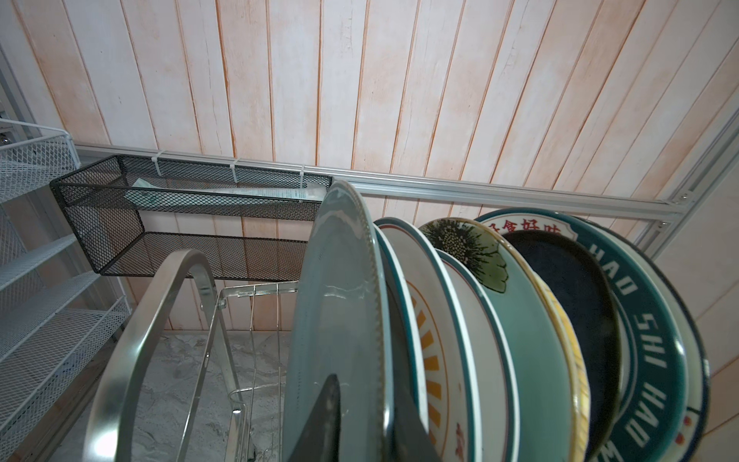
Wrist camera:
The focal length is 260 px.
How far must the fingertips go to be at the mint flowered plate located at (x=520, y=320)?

0.104 m

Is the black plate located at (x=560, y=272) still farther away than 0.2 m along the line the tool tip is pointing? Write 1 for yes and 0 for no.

0

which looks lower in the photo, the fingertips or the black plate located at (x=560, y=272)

the fingertips

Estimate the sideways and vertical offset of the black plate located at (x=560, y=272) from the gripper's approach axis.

right 0.154 m, then down 0.022 m

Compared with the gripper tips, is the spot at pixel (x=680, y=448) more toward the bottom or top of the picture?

bottom

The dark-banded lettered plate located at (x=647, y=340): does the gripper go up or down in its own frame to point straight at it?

down

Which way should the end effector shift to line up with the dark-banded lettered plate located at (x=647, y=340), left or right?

right

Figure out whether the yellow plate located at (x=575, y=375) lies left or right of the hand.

right

